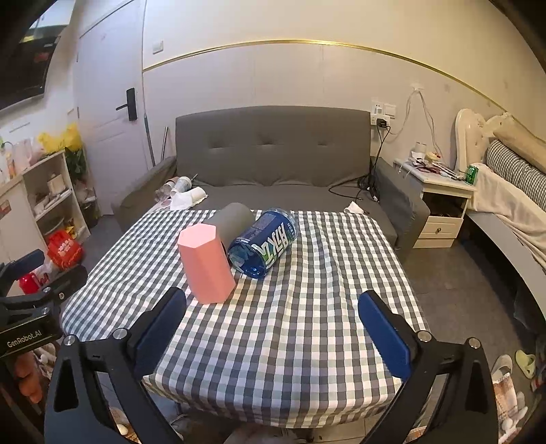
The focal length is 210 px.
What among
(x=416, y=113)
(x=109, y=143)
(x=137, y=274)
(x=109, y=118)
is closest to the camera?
(x=137, y=274)

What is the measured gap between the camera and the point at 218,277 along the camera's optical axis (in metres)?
0.251

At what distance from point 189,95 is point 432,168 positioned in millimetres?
1543

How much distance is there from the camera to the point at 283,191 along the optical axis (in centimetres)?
106.6

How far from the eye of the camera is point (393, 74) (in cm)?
85.6

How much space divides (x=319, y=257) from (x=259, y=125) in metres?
0.942

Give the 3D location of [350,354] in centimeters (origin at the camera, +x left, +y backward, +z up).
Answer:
(-8.8, -19.7, -14.0)

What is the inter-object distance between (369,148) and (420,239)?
62.8 cm

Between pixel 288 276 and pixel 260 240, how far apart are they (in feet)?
0.227

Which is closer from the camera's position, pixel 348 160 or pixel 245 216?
pixel 245 216

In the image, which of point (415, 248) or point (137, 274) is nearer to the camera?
point (137, 274)

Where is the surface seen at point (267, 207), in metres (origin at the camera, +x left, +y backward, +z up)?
(0.026, -0.936, 0.100)

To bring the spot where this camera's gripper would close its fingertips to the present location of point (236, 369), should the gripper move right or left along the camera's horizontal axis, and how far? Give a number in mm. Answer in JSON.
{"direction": "left", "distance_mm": 40}

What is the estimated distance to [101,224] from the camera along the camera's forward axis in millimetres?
1516

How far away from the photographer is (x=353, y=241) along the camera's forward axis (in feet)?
1.232

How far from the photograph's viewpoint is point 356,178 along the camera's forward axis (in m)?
1.097

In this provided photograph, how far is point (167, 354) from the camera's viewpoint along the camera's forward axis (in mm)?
195

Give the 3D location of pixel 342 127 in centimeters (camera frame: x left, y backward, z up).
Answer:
(-37.3, -100.2, 55.2)

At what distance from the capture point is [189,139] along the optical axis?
1106 mm

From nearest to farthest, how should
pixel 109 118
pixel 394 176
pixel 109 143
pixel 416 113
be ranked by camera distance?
pixel 394 176 → pixel 416 113 → pixel 109 118 → pixel 109 143

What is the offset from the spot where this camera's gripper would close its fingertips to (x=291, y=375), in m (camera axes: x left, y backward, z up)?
(-0.018, -0.051, -0.115)

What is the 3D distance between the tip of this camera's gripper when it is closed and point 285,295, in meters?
0.152

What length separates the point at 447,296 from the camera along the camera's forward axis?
0.760m

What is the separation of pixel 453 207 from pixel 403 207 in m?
0.729

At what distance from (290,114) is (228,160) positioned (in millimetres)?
430

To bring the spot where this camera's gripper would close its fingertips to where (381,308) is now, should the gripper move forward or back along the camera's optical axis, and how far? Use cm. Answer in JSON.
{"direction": "back", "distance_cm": 4.7}

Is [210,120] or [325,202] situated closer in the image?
[325,202]
